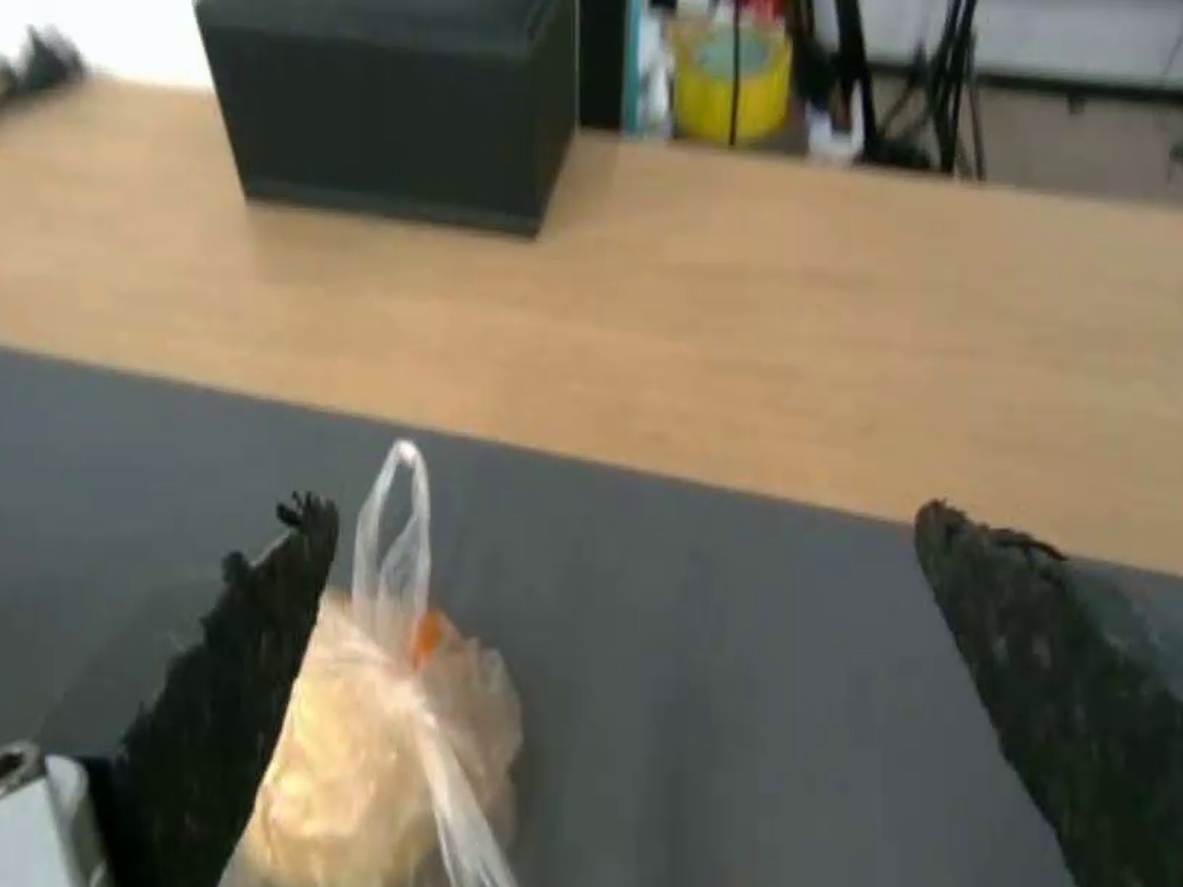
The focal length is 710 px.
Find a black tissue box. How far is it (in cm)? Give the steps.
Pixel: (395, 104)
Edges: (225, 116), (574, 116)
Size in the image = 574 − 225 = 349 px
True size ≈ 22.5 cm
Depth = focal length × true size / size in the image = 710 × 22.5 / 349 = 45.8 cm
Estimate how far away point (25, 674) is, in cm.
28.7
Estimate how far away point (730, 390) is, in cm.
38.5
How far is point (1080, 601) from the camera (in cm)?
9.0
